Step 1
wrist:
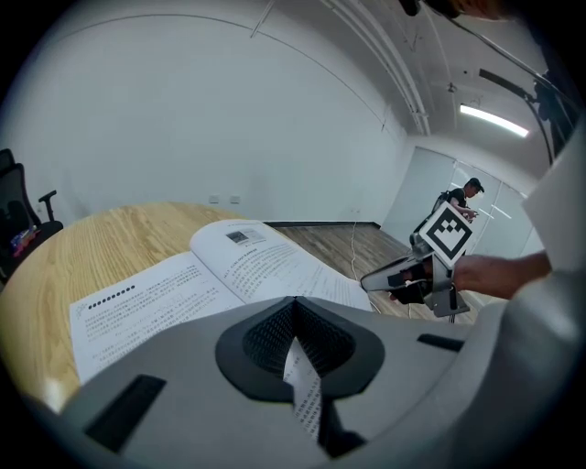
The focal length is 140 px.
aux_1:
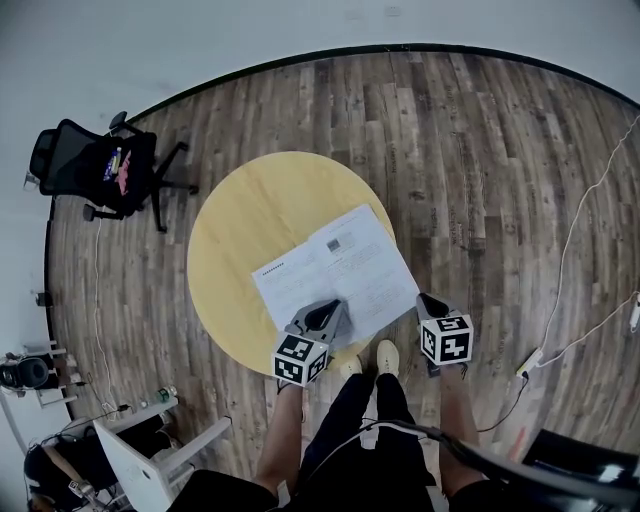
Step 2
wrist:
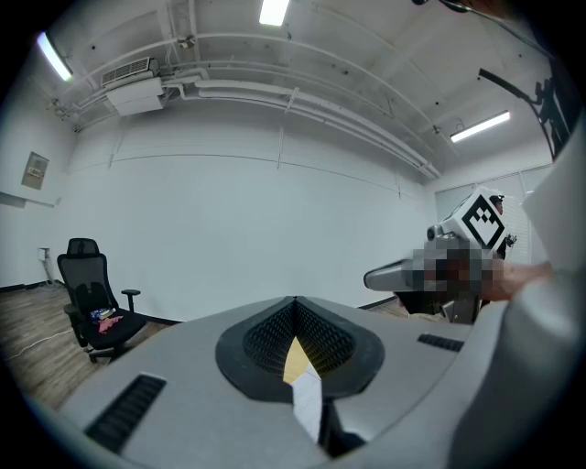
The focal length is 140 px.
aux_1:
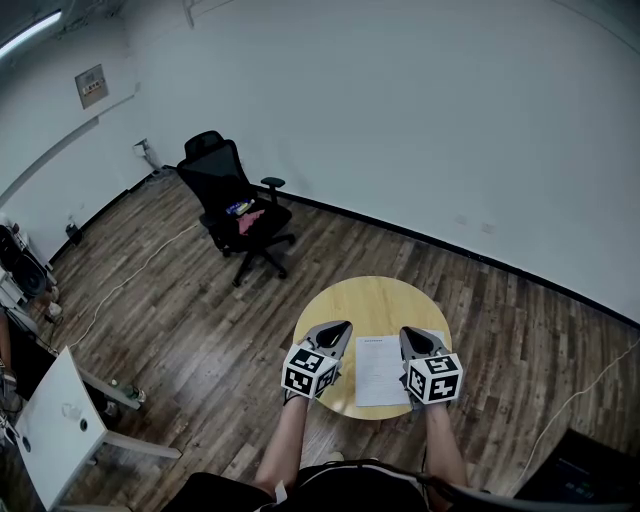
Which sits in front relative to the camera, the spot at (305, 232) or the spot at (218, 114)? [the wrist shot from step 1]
The spot at (218, 114), it seems.
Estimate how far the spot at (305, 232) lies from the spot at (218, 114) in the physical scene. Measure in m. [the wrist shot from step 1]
I get 1.77 meters.
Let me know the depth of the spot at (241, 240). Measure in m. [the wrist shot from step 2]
1.52 meters or so.
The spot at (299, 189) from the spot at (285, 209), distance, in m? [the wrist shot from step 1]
0.33 meters or so.
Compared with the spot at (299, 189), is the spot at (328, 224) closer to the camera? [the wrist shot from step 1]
No.
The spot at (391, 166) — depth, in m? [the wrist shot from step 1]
Its depth is about 2.64 meters.
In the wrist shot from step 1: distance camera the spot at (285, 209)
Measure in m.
The spot at (285, 209) sits about 1.84 meters away.
